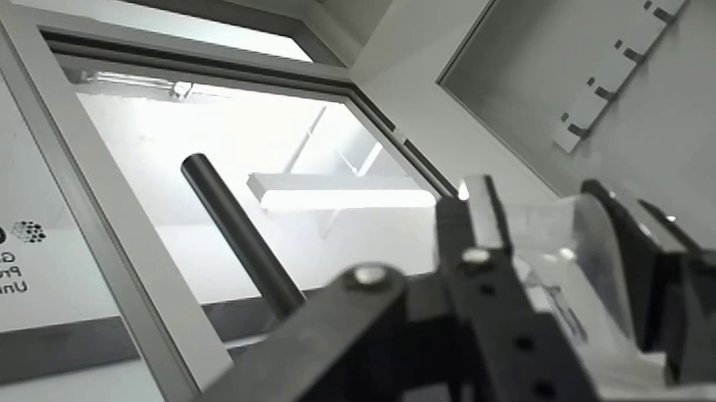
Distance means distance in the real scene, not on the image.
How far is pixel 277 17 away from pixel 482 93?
67.4 centimetres

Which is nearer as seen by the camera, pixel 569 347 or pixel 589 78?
pixel 569 347

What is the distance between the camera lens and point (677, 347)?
0.129 metres

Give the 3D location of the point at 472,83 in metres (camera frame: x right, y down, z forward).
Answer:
(0.328, -0.336, 2.026)

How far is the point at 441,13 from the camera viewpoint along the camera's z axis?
6.588 ft

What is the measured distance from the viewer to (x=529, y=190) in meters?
1.905

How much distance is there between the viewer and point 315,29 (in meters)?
2.313

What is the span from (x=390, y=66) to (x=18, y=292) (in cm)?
136.6

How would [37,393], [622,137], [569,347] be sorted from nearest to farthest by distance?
[569,347] → [37,393] → [622,137]

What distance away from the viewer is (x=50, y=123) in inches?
43.46

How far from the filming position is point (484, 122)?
2.012 metres

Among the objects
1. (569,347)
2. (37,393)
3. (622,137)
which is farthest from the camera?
(622,137)

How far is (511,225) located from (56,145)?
1.044 metres

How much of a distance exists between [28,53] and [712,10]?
140.5 cm

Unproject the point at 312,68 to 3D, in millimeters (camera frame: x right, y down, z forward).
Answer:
(-134, -396, 2132)

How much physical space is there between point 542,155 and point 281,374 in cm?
188.9

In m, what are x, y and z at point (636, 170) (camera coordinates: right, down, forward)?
(0.691, -0.076, 1.749)

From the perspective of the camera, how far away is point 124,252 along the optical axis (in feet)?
3.548

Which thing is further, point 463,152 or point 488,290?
point 463,152

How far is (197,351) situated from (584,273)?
107.0cm

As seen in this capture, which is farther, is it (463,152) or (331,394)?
(463,152)

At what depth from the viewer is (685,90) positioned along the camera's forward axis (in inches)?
64.60

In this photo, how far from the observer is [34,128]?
1111mm
